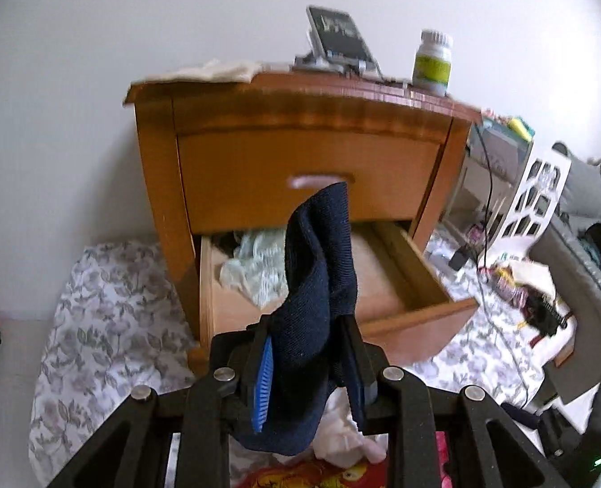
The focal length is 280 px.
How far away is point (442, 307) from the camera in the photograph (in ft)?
1.02

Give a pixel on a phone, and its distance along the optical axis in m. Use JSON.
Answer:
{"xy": [339, 36], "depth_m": 0.299}

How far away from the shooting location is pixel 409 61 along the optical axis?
0.60 meters

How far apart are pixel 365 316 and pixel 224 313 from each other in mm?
218

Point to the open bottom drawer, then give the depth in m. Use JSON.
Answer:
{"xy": [413, 315], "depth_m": 0.300}

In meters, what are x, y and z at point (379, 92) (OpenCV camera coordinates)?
(0.091, -0.178, 0.278)

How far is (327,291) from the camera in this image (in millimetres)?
105

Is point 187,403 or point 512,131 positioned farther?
point 512,131

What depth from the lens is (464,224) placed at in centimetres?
103.4

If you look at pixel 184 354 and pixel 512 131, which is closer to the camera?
pixel 184 354

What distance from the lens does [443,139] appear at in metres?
0.36

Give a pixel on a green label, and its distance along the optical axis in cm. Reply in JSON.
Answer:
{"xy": [433, 64], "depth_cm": 30.4}

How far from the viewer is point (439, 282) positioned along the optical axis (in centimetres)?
39.4

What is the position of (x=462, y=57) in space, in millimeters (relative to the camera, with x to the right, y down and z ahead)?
(496, -585, 592)

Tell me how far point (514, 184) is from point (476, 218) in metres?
0.46

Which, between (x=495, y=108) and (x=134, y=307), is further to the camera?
(x=495, y=108)

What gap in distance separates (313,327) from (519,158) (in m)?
0.85

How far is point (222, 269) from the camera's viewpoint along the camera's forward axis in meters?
0.44

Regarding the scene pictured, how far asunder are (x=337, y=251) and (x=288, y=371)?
5.2cm

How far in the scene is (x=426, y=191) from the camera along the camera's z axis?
0.43 metres
